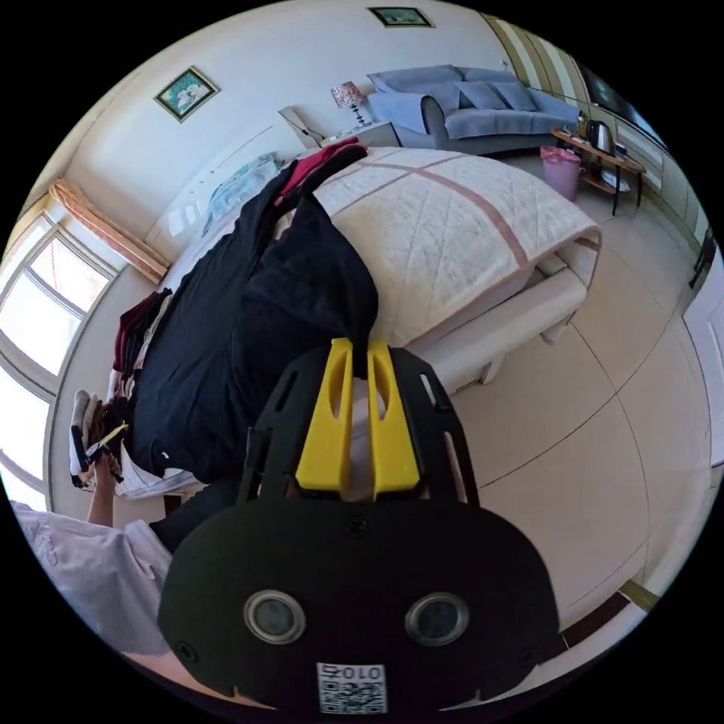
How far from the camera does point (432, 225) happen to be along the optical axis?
0.529 feet

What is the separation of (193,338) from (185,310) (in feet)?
0.782

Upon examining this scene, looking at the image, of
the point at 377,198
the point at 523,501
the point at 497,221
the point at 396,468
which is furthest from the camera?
the point at 523,501

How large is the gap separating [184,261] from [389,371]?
213.0 centimetres

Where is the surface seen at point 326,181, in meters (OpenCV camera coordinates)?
(-0.078, -0.407, 0.350)

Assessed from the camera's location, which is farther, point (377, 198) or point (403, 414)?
point (377, 198)

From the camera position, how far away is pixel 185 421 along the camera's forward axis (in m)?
0.252

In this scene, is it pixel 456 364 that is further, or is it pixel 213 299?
pixel 213 299

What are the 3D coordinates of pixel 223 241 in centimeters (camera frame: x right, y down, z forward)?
(-50.6, -46.1, 59.1)

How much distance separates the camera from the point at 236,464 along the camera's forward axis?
0.262 metres

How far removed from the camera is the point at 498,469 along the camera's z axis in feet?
1.839

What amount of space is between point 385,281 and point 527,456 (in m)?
0.736

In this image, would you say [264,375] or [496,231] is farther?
[264,375]

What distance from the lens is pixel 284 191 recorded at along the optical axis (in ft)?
1.161

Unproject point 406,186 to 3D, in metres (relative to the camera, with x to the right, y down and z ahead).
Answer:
(0.054, -0.218, 0.195)

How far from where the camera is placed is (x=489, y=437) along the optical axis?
61.2cm

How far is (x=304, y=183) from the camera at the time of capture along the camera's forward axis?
0.338m

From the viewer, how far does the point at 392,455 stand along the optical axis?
66 mm

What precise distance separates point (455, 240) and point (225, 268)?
1.594 feet

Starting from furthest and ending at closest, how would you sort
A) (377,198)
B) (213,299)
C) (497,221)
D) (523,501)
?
(523,501), (213,299), (377,198), (497,221)

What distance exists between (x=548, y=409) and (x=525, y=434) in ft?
0.415

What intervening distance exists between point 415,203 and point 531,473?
79.2 cm

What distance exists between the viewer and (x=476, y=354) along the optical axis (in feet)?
0.805
